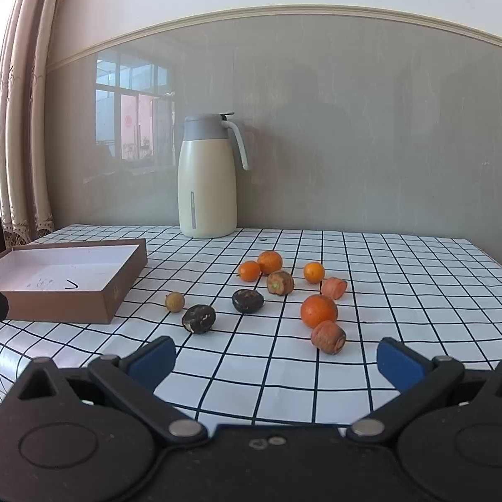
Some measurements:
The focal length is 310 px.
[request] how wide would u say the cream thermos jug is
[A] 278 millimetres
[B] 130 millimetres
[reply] [B] 130 millimetres
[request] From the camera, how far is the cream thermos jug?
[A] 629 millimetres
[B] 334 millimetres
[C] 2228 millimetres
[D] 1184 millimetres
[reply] [A] 629 millimetres
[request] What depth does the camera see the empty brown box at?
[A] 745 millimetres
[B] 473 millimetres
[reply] [B] 473 millimetres
